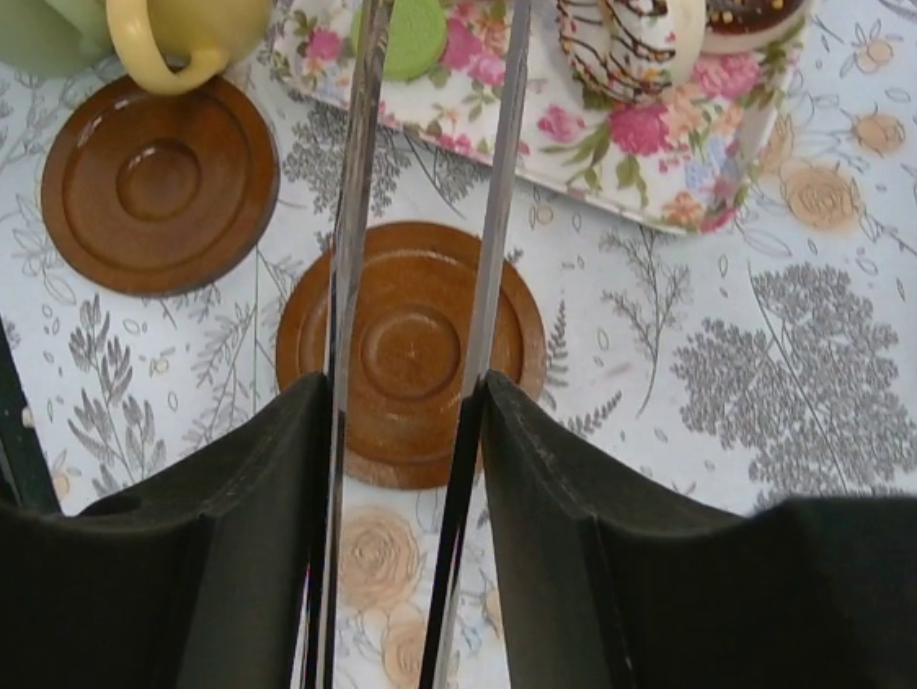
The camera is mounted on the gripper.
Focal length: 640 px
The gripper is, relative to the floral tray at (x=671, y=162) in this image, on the left.
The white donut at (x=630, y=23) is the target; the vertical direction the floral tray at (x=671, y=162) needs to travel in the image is up.
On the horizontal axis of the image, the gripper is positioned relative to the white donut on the left.
